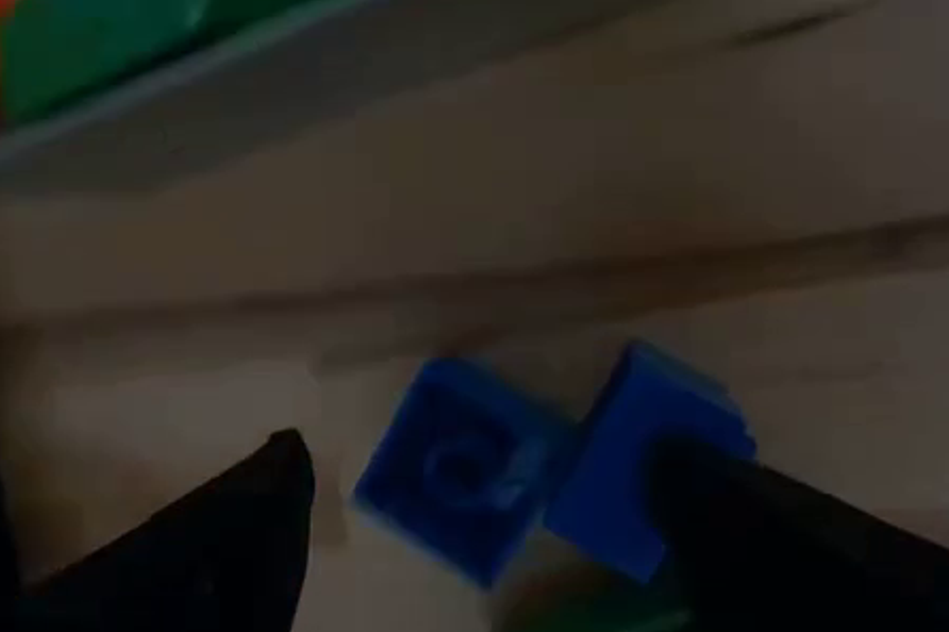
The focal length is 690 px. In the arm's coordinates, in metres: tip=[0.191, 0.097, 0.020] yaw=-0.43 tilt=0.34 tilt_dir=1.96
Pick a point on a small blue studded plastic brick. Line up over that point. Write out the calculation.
Small blue studded plastic brick: at (473, 450)
Going straight down, the gripper lands at: (495, 451)
Gap right in the picture ≈ -0.004 m
Gap up in the picture ≈ 0.001 m
Picture right, in the arm's axes = (cos(yaw), sin(yaw)) = (cos(-0.43), sin(-0.43)) = (0.909, -0.417)
Picture up, in the arm's axes = (-sin(yaw), cos(yaw)) = (0.417, 0.909)
Move = gap right × picture right + gap up × picture up = -0.004 × (0.909, -0.417) + 0.001 × (0.417, 0.909) = (-0.003, 0.003) m
Goal = tip + move = (0.191, 0.097) + (-0.003, 0.003) = (0.188, 0.100) m
Length of the move = √((-0.003)² + 0.003²) = 0.004 m
Lined up before moving (within 0.02 m)? 0.004 < 0.02, so yes
